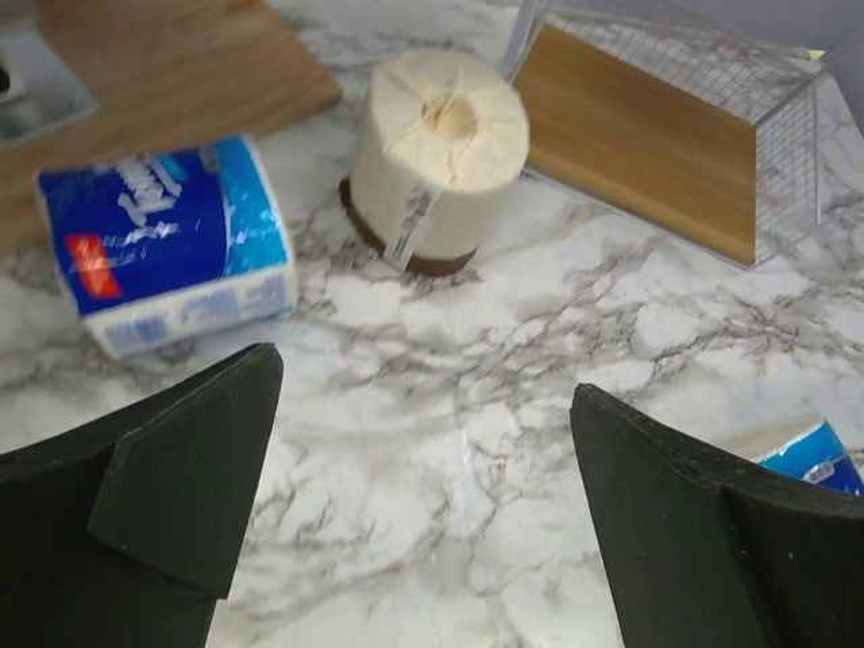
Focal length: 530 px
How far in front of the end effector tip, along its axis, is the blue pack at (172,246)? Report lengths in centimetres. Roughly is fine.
13 centimetres in the pointing direction.
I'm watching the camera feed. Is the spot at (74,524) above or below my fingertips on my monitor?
The spot at (74,524) appears below the fingertips in the photo.
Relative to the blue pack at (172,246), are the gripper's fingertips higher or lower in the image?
In the image, the gripper's fingertips appear lower than the blue pack at (172,246).
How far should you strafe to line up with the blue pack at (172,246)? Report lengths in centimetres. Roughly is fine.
Roughly 13 centimetres left.
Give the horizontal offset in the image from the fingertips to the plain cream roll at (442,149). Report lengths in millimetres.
11 millimetres right, more or less.
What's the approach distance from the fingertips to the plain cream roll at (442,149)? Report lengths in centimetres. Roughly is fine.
About 21 centimetres.
